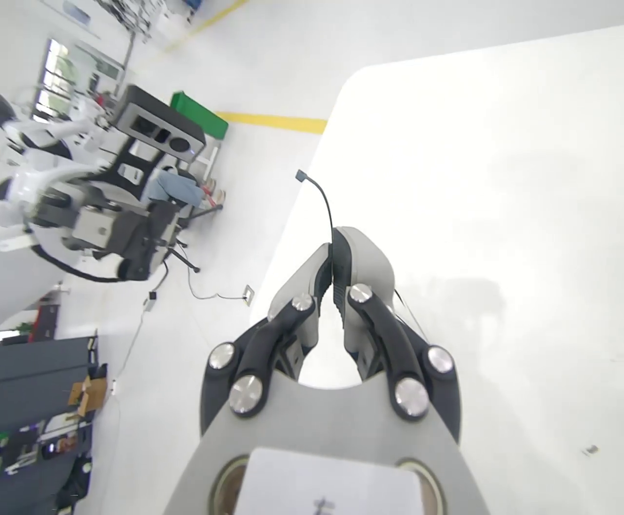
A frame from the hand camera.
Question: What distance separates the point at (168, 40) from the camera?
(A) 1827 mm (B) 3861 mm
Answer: B

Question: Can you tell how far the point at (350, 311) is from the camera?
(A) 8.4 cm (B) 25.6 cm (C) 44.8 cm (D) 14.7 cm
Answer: A

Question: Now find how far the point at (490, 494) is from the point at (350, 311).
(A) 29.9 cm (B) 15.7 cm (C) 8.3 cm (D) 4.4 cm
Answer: A

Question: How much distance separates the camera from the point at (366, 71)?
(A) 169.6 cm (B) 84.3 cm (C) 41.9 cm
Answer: C

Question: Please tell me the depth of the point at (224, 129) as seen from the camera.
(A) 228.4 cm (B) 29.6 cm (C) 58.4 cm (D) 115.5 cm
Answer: A

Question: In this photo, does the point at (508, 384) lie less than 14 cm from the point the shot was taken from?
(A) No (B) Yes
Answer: A

